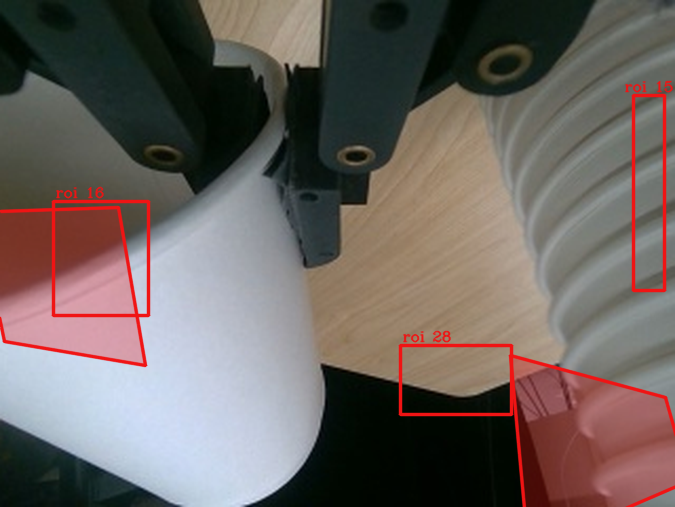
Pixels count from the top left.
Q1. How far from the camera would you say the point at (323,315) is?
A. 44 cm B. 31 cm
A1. A

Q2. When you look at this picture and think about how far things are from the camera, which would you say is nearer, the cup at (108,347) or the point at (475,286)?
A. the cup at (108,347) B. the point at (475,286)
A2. A

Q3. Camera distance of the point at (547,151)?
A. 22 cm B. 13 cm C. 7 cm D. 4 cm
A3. B

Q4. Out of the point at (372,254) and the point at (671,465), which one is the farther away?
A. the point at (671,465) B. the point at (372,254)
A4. B

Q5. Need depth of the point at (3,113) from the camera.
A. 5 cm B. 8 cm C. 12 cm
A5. C

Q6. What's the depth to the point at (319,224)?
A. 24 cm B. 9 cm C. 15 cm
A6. B

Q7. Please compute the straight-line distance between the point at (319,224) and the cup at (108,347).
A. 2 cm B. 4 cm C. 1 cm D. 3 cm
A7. B

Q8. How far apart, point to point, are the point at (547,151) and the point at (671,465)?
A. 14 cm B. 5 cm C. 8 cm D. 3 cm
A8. C

